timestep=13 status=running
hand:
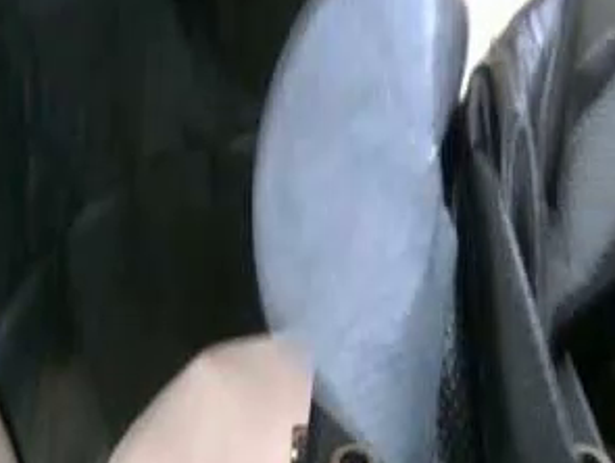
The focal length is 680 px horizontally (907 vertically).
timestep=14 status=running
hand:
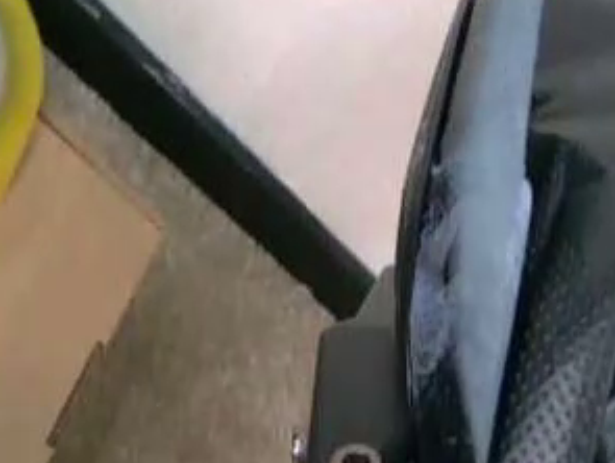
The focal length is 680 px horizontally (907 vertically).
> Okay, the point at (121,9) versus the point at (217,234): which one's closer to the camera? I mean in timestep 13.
point at (121,9)
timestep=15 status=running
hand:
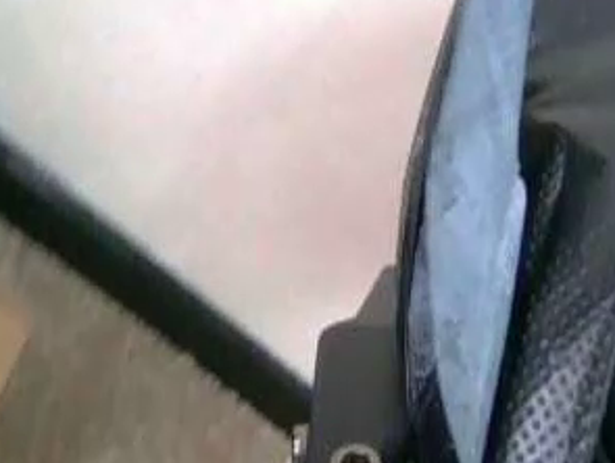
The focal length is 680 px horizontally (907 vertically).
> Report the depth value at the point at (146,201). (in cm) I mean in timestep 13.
42.8
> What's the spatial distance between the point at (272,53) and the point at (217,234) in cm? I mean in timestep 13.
10.0
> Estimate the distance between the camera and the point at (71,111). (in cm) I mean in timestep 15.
43.6
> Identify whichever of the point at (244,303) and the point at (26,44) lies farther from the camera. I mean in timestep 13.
point at (244,303)
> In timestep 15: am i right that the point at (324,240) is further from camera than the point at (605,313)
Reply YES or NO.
YES
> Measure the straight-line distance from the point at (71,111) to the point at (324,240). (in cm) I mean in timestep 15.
16.6
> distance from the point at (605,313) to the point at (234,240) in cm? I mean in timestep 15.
38.4
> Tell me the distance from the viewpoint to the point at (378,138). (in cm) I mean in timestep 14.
42.4
